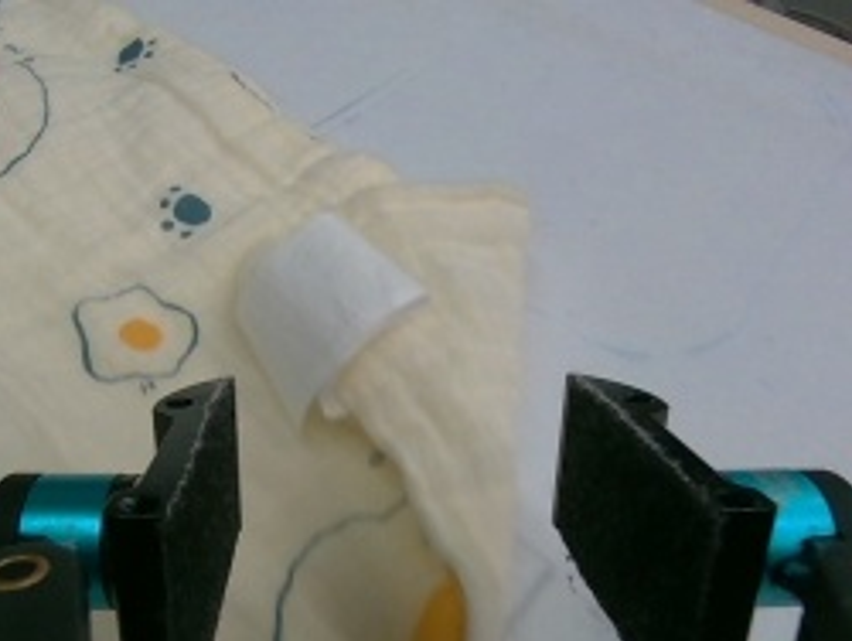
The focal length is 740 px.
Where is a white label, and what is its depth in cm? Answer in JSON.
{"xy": [325, 315], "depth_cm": 16.6}
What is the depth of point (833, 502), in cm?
7.6
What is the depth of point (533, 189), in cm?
22.1
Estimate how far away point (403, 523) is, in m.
0.152
